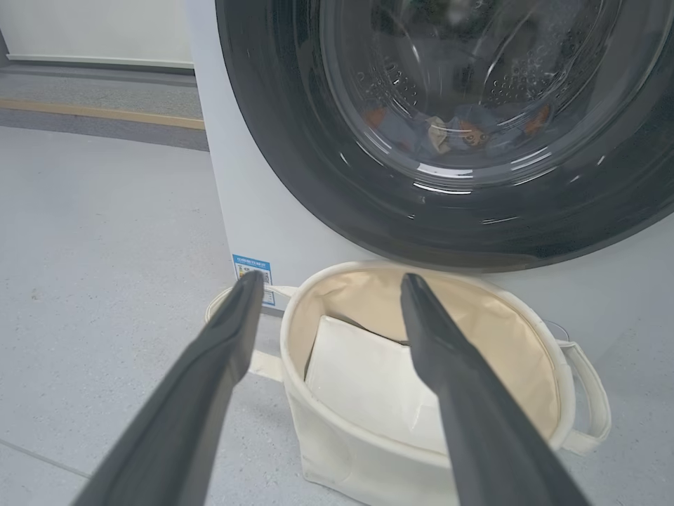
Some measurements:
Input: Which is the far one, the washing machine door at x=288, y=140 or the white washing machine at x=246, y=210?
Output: white washing machine
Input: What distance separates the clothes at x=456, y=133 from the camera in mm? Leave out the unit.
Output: 452
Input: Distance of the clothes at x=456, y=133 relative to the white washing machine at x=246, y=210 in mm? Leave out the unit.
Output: 310
